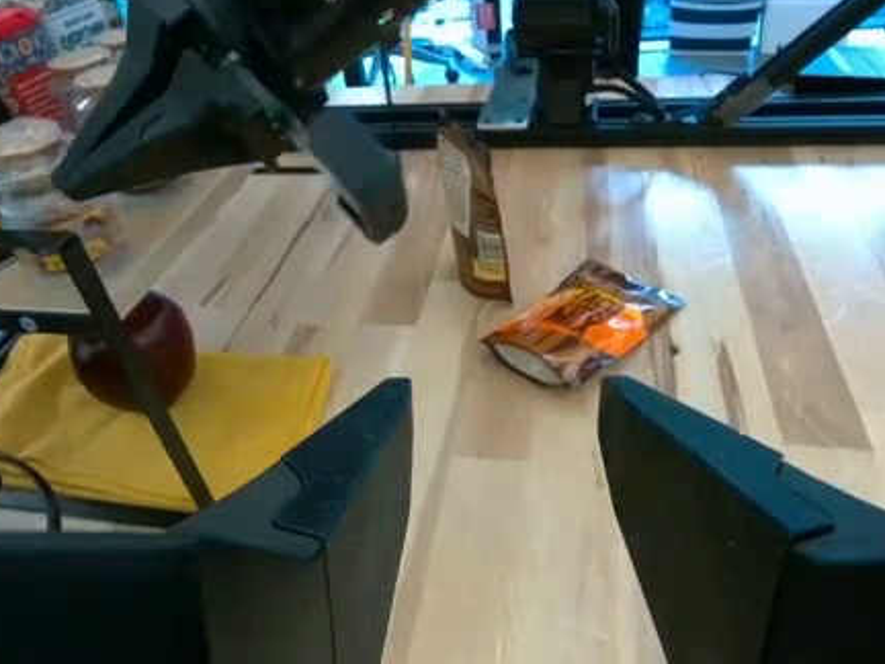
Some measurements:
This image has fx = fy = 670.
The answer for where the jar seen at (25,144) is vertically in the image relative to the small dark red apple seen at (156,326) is up.
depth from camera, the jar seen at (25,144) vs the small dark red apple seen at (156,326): closer
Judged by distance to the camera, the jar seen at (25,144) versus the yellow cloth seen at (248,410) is closer.
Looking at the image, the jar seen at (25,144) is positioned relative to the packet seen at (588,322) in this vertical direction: up.
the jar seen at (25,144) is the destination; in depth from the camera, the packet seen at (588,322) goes closer
